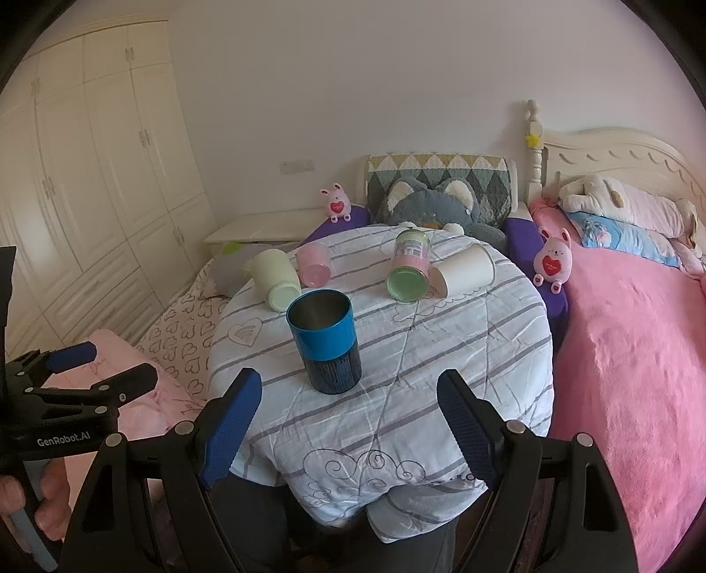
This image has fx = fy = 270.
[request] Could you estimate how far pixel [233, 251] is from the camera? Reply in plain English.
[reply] 1.40 m from the camera.
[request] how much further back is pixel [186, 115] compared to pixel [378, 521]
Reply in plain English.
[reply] Approximately 1.16 m.
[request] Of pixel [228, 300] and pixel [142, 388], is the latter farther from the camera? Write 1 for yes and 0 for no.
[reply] 0
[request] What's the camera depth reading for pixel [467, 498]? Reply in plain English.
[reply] Around 0.24 m.
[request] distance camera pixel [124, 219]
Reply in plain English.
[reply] Maybe 1.30 m.
